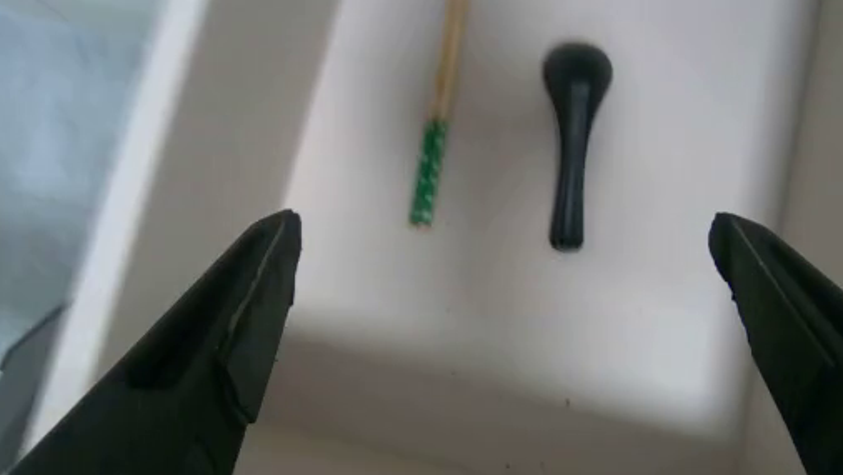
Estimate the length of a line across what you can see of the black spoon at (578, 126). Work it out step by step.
Real size ≈ 13.4 cm
Edges: (578, 44), (578, 247)
Size in pixels = 247 - 44 = 203 px
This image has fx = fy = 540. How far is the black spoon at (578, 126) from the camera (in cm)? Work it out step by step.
Depth = focal length * real size / size in pixels = 540 * 13.4 / 203 = 35.6 cm
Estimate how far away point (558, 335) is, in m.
0.354
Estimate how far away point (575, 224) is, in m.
0.350
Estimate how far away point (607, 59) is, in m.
0.354
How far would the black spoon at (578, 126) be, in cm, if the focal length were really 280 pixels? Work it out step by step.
Depth = focal length * real size / size in pixels = 280 * 13.4 / 203 = 18.5 cm
